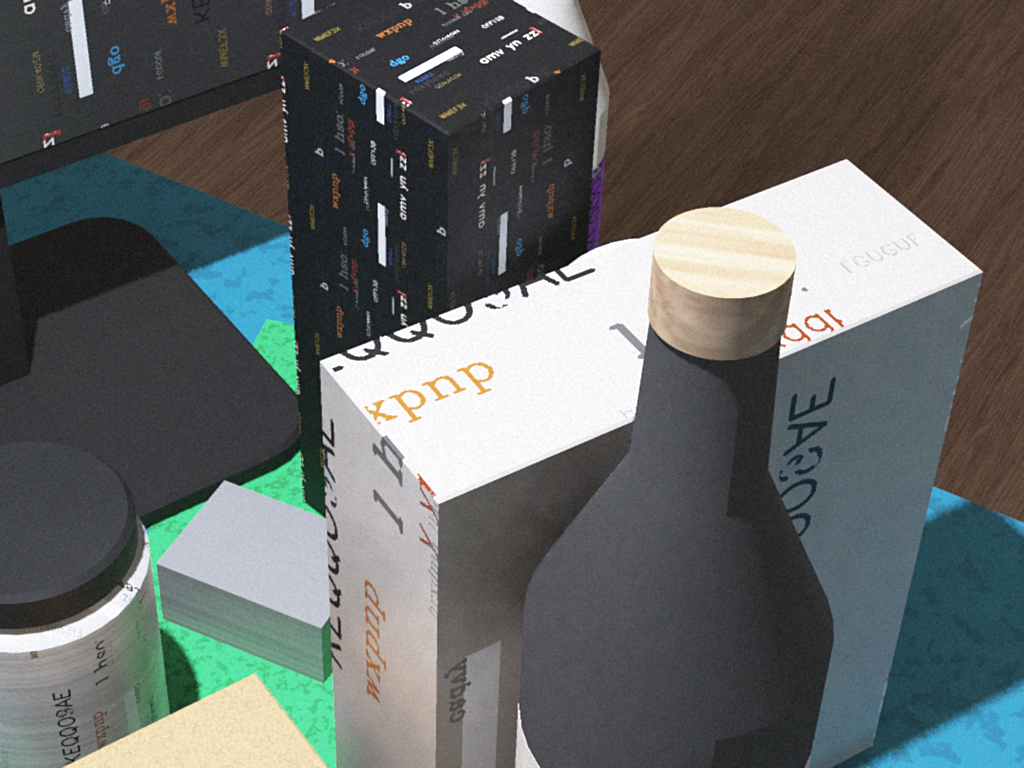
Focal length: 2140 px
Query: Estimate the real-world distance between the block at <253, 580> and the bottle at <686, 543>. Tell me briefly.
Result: Estimated: 290 mm.
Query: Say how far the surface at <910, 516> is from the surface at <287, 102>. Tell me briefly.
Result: Roughly 234 mm.
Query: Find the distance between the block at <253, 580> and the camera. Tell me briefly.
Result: Roughly 738 mm.
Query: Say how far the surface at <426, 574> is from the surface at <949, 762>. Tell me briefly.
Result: Somewhere around 265 mm.
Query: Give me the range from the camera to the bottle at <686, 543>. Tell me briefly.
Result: About 480 mm.
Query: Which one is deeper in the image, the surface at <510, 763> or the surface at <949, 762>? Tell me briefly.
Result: The surface at <949, 762>, I'd say.
